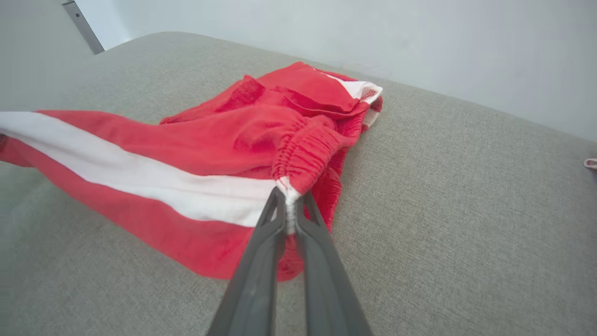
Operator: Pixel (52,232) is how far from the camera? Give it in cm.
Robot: I'd estimate 19 cm.
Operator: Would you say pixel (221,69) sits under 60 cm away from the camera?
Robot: Yes.
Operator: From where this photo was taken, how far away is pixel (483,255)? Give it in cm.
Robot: Looks like 15 cm.
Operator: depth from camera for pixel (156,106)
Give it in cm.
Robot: About 29 cm.
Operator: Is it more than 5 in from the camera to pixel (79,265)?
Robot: Yes.
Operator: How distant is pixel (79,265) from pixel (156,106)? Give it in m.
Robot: 0.20 m or so.
